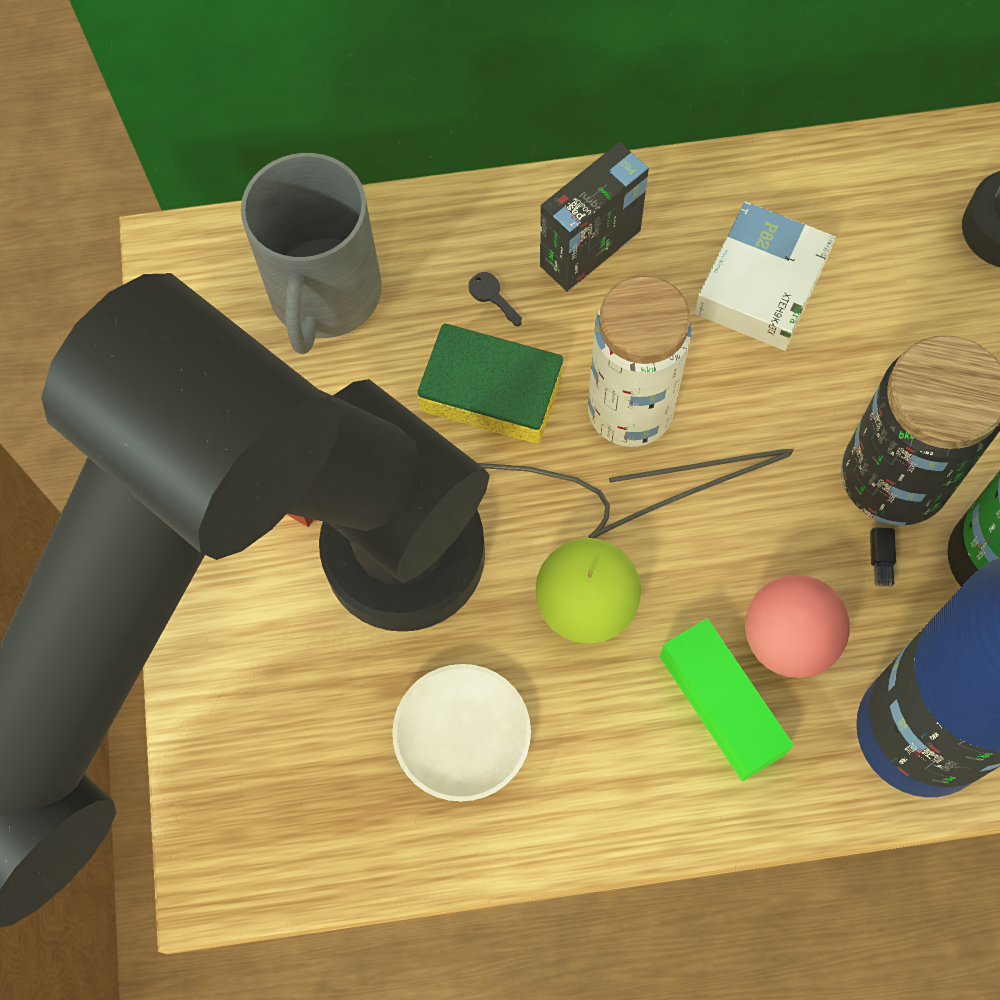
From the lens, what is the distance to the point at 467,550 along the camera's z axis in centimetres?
96.7

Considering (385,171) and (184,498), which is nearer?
(184,498)

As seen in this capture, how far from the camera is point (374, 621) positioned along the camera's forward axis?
3.175ft

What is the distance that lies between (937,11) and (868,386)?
40.1cm

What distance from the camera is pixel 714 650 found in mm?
943

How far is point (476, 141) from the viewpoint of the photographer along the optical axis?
1.319m

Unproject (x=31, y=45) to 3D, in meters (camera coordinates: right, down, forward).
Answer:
(-0.671, -0.651, 2.087)

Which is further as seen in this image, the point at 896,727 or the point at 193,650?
the point at 193,650

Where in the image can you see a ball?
(797, 626)

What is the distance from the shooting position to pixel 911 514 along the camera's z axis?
0.978 m

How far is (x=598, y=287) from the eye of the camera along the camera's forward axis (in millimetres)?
1075

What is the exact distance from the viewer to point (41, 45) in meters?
2.086

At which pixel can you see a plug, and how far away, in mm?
(883, 555), 983 mm

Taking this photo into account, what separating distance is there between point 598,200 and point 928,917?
101.5cm

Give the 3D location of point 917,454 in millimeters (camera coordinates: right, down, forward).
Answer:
(255, -28, 891)

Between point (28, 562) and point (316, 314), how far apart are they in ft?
2.059

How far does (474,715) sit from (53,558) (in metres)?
0.381

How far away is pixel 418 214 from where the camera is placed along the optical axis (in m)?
1.100

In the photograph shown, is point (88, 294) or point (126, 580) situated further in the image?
point (88, 294)
